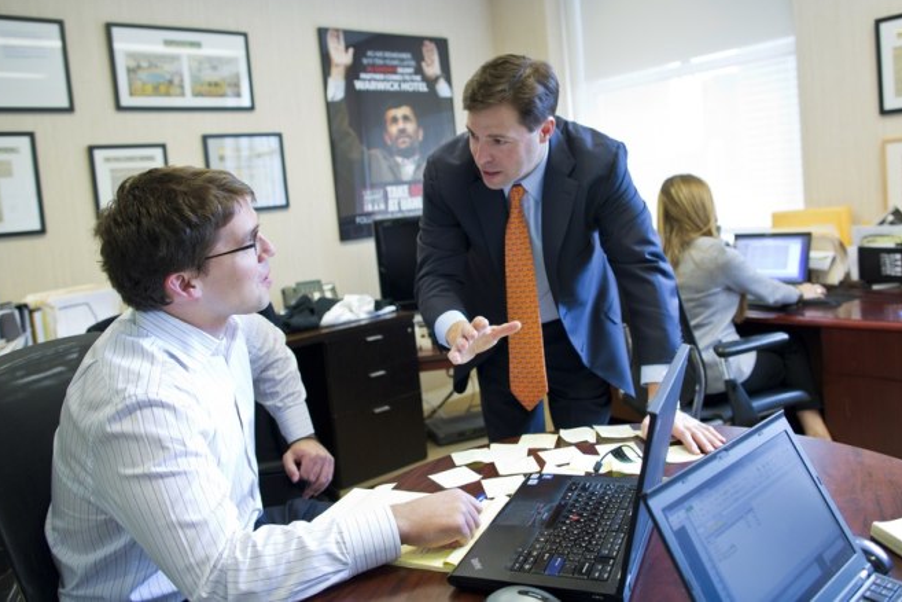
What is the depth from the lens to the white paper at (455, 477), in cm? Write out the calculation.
Edges: (429, 475), (481, 478)
True span across the line of sight ≈ 10.0 cm
Apparent span = sqrt((481 - 429)^2 + (478 - 475)^2) = 52 px
Focal length ≈ 710 px
Distance = focal length * true span / apparent span = 710 * 10.0 / 52 = 136.5 cm
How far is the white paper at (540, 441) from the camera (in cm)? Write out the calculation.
Edges: (518, 441), (557, 441)
True span across the line of sight ≈ 8.3 cm
Apparent span = 557 - 518 = 39 px
Distance = focal length * true span / apparent span = 710 * 8.3 / 39 = 151.1 cm
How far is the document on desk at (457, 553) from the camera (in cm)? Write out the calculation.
Edges: (394, 564), (509, 498)
True span across the line of sight ≈ 19.6 cm
Apparent span = sqrt((509 - 394)^2 + (564 - 498)^2) = 133 px
Distance = focal length * true span / apparent span = 710 * 19.6 / 133 = 104.6 cm
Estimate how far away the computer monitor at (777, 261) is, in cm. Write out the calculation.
Edges: (732, 245), (811, 245)
True span across the line of sight ≈ 35.5 cm
Apparent span = 811 - 732 = 79 px
Distance = focal length * true span / apparent span = 710 * 35.5 / 79 = 319.1 cm
